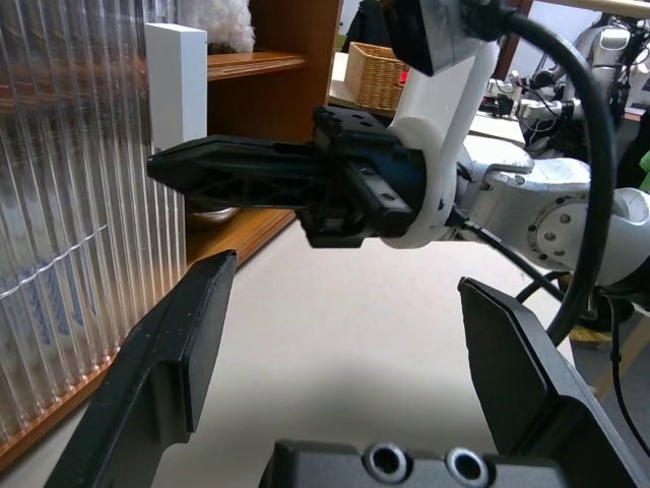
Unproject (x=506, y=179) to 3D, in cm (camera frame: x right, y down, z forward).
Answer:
(9.4, -3.4, 20.6)

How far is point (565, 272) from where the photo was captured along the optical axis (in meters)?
0.244

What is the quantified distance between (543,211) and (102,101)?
0.727 feet

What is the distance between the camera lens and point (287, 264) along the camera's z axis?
39.9 centimetres

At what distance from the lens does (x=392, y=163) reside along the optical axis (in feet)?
0.557

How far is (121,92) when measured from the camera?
18.1 centimetres

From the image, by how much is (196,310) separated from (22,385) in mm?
167

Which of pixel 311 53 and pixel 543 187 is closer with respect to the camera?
pixel 543 187

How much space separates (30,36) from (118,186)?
73mm

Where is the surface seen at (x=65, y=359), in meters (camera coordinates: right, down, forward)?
(-0.132, 0.058, 0.202)

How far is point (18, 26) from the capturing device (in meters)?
0.135

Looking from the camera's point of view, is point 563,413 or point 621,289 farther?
point 621,289

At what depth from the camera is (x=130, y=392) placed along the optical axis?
0.205 ft

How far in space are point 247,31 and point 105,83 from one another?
183 mm

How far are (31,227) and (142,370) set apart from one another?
0.448 feet

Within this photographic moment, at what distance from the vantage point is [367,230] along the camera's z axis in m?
0.180

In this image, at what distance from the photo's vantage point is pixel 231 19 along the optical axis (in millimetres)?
294

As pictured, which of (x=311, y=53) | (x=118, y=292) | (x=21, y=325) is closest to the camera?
(x=21, y=325)

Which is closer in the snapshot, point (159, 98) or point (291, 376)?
point (159, 98)

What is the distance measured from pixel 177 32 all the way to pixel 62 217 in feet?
0.318

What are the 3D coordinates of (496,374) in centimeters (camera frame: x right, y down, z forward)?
(3.8, 2.9, 8.8)

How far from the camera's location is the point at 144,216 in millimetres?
220

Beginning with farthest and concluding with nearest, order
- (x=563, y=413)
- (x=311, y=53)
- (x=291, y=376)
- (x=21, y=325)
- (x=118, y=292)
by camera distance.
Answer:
(x=311, y=53)
(x=291, y=376)
(x=118, y=292)
(x=21, y=325)
(x=563, y=413)
